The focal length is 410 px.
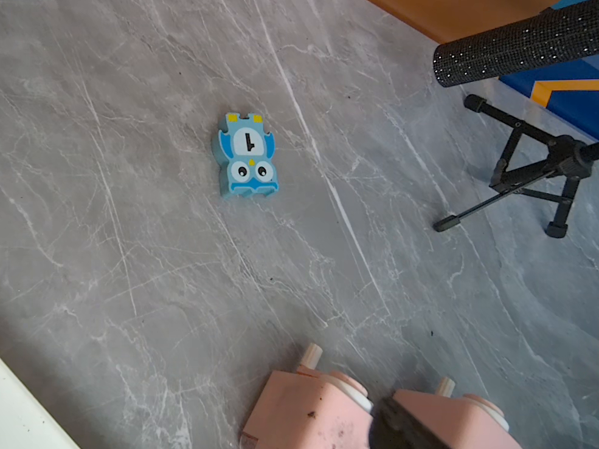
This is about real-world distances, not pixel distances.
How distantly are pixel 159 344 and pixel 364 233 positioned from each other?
0.222 metres

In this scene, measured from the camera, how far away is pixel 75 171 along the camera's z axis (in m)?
0.288

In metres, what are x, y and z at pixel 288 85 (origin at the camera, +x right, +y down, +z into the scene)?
(-0.013, -0.132, 0.420)

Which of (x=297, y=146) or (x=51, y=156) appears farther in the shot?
(x=297, y=146)

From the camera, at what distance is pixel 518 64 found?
1.329 ft

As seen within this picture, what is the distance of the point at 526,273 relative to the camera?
0.536 metres

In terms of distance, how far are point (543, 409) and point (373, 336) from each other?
201 mm

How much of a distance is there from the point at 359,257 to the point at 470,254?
5.49 inches

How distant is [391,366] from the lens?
0.414 m

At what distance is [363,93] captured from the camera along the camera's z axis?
47.2cm

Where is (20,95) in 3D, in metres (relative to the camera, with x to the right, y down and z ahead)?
(-0.219, -0.096, 0.274)

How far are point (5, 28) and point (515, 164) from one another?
1.870 ft

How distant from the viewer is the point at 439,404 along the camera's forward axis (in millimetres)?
363

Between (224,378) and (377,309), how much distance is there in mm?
162

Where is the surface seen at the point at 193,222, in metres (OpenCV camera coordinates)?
(-0.089, -0.002, 0.335)

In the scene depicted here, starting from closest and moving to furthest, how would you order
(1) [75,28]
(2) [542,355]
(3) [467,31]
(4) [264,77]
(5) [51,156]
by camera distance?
(5) [51,156] → (1) [75,28] → (4) [264,77] → (2) [542,355] → (3) [467,31]

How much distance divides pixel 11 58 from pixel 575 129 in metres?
0.700

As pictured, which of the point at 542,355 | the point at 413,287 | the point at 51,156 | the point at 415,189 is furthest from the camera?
the point at 542,355

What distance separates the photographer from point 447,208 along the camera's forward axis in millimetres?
497

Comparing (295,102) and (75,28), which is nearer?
(75,28)

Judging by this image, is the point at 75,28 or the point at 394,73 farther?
the point at 394,73

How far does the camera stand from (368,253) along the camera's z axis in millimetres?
427

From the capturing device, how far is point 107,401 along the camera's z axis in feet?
0.897
